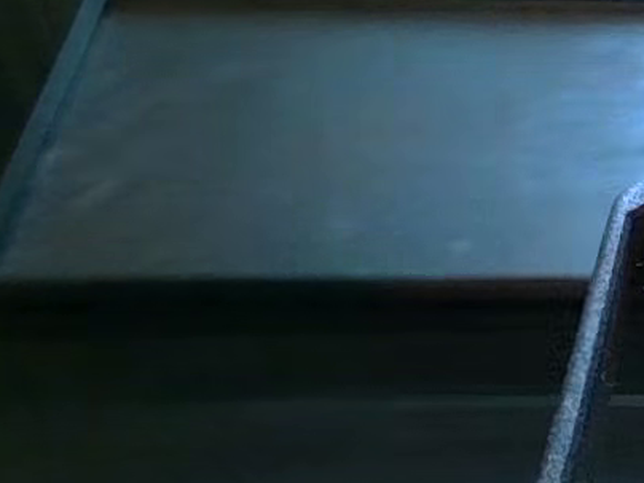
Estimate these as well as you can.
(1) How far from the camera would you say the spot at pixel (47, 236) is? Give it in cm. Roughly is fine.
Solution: 52 centimetres or so.
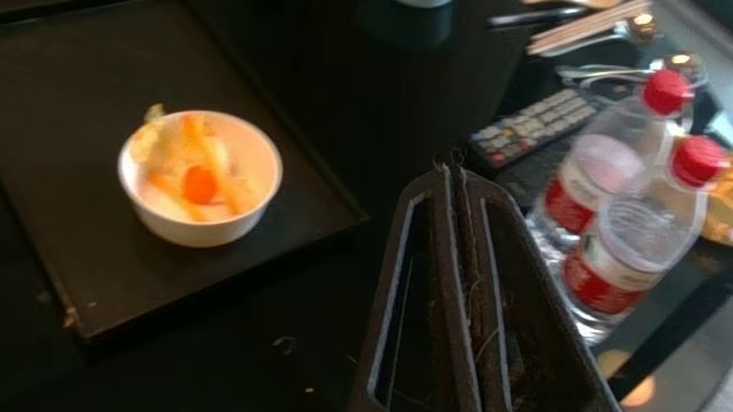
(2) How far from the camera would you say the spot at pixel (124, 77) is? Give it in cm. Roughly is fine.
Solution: 67 centimetres or so.
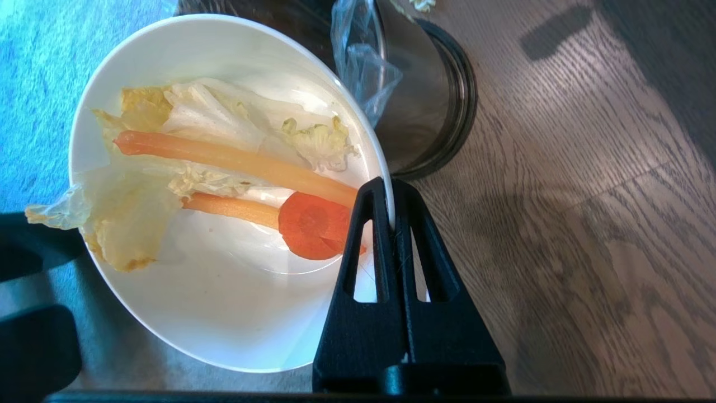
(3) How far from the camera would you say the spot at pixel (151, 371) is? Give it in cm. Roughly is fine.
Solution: 88 centimetres or so.
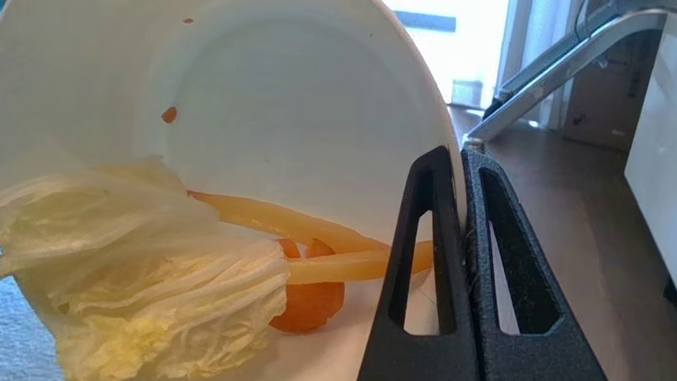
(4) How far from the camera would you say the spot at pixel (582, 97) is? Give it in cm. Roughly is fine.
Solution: 143 centimetres or so.
